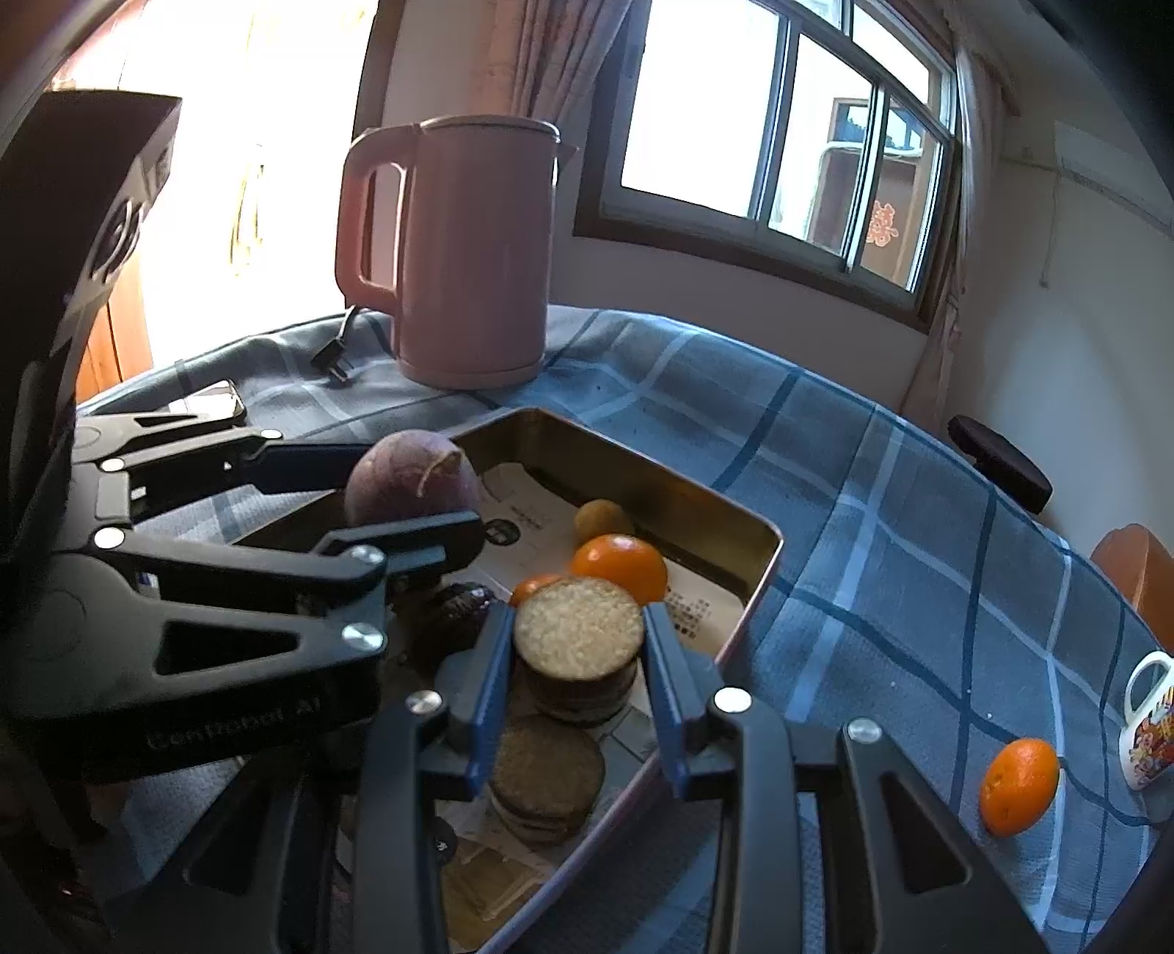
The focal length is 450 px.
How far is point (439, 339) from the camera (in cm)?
33.4
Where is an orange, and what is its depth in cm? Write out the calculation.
Position in the image: (617, 558)
Opposite edges: (581, 546), (667, 584)
Size in the image = √((667 − 581)² + (584 − 546)²) = 94 px
Physical size ≈ 3.8 cm
Depth = focal length × physical size ÷ size in the image = 450 × 3.8 ÷ 94 = 18.2 cm
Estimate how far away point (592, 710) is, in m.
0.109
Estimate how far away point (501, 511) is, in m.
0.232
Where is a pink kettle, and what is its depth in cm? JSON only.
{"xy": [467, 303], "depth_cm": 32.1}
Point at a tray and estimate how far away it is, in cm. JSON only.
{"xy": [703, 531], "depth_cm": 20.7}
